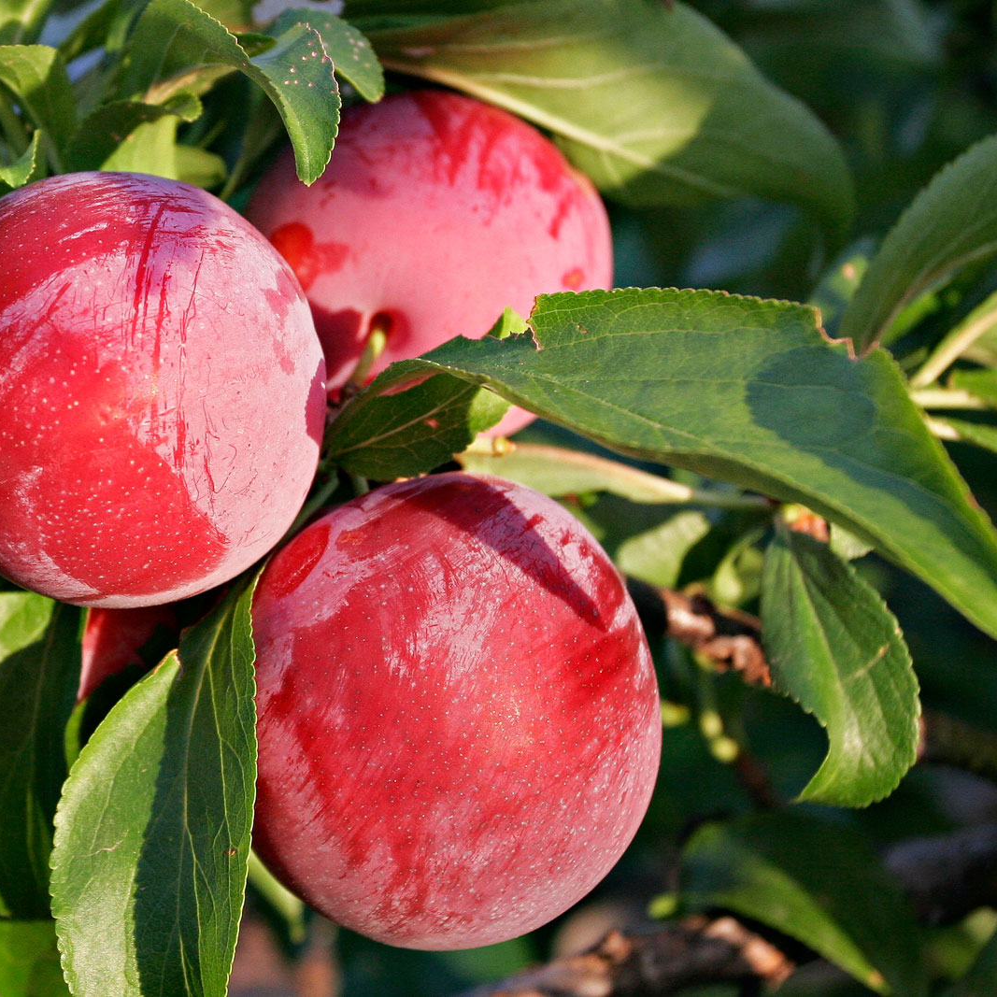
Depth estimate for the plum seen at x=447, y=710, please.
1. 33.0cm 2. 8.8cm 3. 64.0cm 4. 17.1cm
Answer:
4
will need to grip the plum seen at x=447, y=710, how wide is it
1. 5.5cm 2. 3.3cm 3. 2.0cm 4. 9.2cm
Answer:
1
